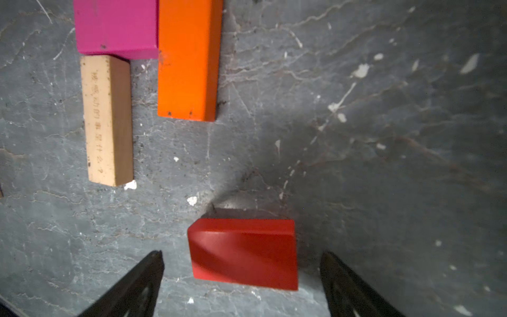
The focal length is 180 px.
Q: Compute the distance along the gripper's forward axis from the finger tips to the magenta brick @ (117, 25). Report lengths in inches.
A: 2.2 inches in the pointing direction.
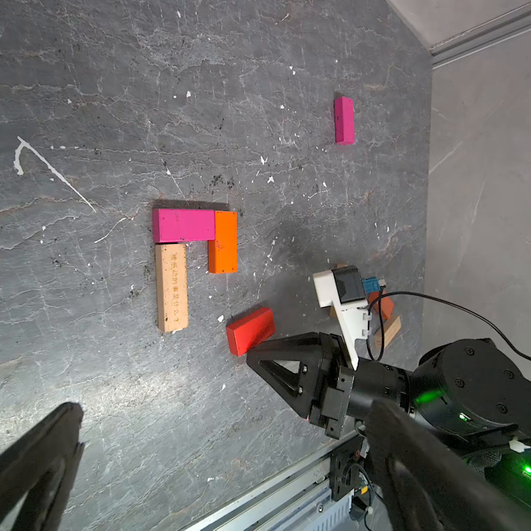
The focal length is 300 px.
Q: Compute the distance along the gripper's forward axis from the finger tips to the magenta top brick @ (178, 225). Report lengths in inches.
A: 7.6 inches in the pointing direction.
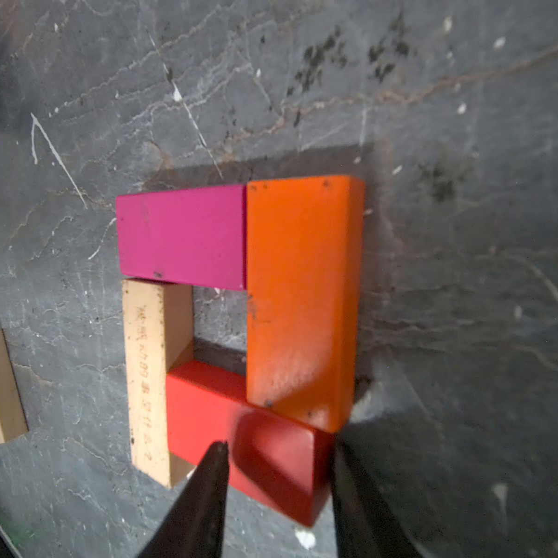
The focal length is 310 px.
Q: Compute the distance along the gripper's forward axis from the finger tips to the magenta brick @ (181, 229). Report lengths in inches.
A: 1.3 inches in the pointing direction.
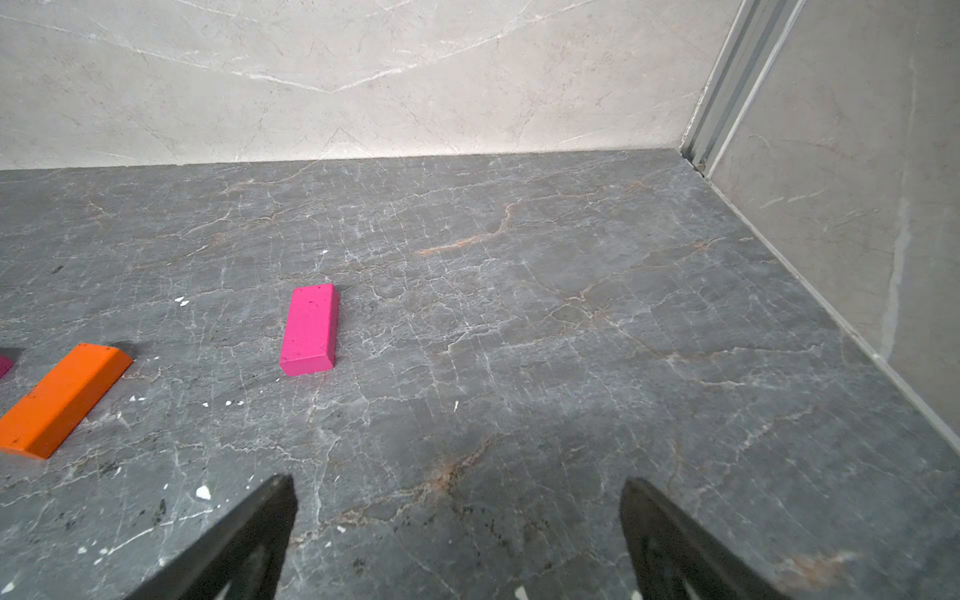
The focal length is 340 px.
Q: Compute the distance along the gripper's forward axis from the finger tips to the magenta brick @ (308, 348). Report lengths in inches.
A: 4.3 inches in the pointing direction.
